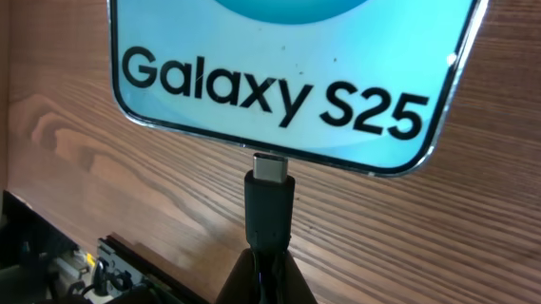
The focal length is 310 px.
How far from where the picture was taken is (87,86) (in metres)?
0.488

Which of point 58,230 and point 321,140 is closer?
point 321,140

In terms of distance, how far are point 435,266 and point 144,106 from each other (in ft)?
0.860

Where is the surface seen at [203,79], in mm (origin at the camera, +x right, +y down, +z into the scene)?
(-14, -15, 64)

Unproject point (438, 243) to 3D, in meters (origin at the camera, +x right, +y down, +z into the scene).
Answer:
(0.134, 0.073, 0.246)

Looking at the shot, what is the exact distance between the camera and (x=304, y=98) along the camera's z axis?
61 mm

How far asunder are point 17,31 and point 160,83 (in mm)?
760

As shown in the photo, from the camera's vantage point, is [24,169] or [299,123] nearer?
[299,123]

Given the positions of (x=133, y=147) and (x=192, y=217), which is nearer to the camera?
(x=192, y=217)

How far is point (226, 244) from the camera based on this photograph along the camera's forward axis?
361 millimetres

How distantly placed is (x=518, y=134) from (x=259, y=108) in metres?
0.233

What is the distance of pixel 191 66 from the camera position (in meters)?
0.063

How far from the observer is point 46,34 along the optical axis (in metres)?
0.548

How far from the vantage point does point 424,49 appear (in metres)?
0.054

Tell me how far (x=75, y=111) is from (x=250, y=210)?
54.0cm

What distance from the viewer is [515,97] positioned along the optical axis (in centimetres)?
21.5

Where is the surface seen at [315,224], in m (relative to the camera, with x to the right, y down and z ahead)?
(0.043, 0.071, 0.301)

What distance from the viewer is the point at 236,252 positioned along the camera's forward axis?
35.4 cm

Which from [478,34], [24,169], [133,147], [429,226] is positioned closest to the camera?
[478,34]

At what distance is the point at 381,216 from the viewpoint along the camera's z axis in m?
0.268

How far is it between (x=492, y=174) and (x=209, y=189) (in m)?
0.276

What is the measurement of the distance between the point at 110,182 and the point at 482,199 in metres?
0.472

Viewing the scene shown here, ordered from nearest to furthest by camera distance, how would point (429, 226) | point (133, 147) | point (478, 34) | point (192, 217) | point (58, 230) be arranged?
point (478, 34) → point (429, 226) → point (192, 217) → point (133, 147) → point (58, 230)
